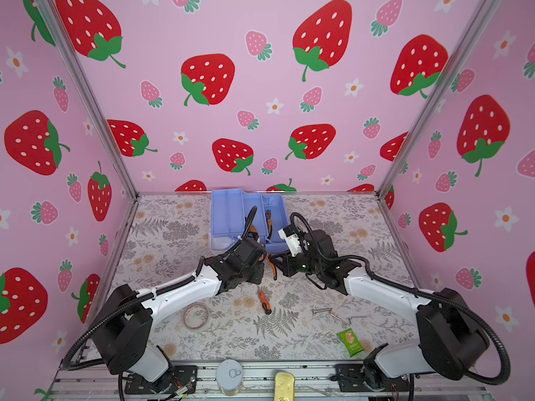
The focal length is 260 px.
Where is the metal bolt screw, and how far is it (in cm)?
(322, 310), 89.0 cm
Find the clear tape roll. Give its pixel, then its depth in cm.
(196, 316), 87.8 cm
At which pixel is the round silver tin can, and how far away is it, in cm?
(229, 374), 71.3 cm
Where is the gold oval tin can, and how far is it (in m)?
(284, 385), 0.710 m
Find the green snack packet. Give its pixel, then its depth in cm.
(353, 346), 80.6 cm
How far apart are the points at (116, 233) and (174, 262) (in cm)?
33.3
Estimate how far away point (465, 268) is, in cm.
79.7
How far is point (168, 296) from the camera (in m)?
0.489
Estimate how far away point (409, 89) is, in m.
0.911
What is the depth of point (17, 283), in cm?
63.6
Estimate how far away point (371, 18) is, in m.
0.756
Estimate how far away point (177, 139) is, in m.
1.065
